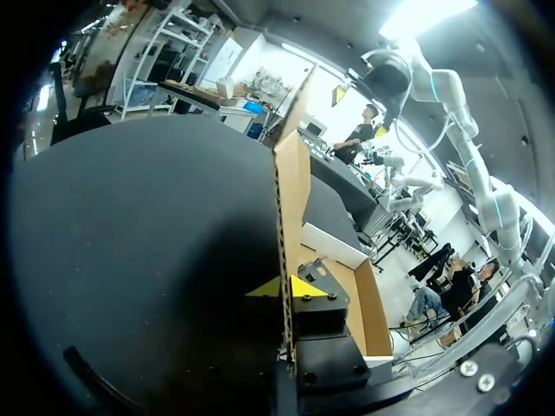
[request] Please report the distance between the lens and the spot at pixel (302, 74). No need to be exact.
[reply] Looks like 362 centimeters.
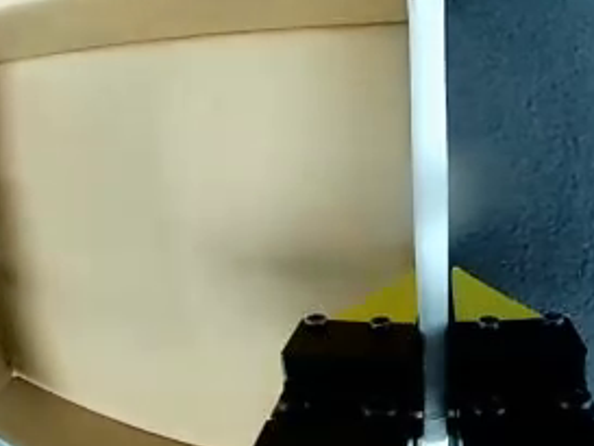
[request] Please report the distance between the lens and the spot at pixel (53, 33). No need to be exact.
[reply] Looks like 12 centimeters.
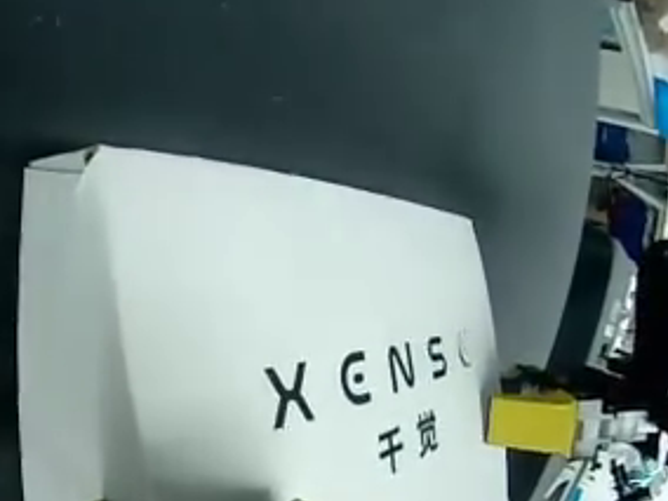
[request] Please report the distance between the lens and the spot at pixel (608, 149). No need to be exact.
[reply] Looks like 350 centimeters.
